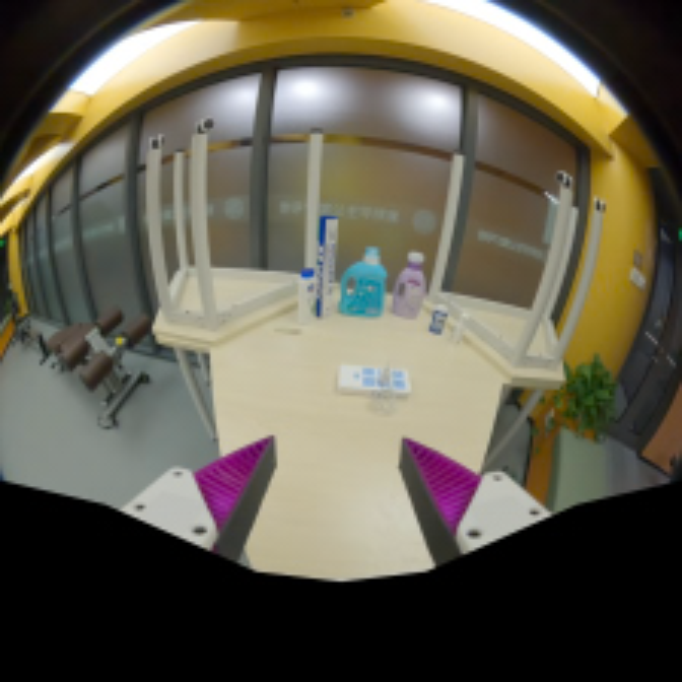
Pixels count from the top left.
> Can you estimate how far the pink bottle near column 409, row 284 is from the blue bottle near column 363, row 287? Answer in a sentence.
The Euclidean distance from the blue bottle near column 363, row 287 to the pink bottle near column 409, row 284 measures 0.187m.
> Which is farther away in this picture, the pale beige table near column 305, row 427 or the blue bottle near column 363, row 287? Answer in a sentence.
Given the pale beige table near column 305, row 427 and the blue bottle near column 363, row 287, the farther one from the lens is the blue bottle.
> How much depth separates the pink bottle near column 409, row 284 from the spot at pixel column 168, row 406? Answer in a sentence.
The depth gap between the pink bottle near column 409, row 284 and the farther spot at pixel column 168, row 406 is 0.398m.
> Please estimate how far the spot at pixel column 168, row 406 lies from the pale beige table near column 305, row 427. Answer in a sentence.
In the real scene, the spot at pixel column 168, row 406 and the pale beige table near column 305, row 427 are separated by 1.336m, point to point.
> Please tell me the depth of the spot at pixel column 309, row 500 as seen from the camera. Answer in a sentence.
In this image, the depth of the spot at pixel column 309, row 500 is roughly 0.458m.
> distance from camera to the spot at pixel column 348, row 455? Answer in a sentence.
The spot at pixel column 348, row 455 has a depth from the camera of 0.558m.
